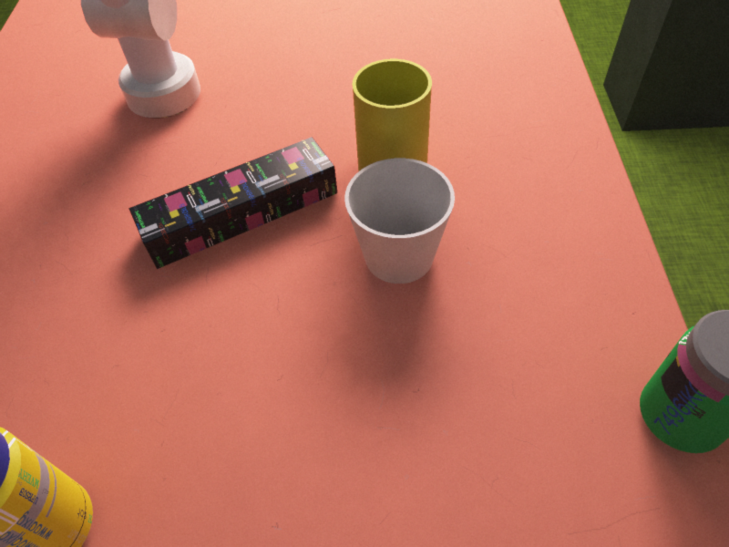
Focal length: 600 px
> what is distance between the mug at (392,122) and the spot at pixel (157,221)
22.1 cm.
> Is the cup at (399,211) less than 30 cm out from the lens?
No.
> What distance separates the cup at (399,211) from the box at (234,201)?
14.7 cm.
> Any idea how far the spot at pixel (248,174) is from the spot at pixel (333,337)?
17.8 cm.
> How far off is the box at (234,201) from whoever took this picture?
53.8 cm.
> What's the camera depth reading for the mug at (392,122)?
50.1 cm.
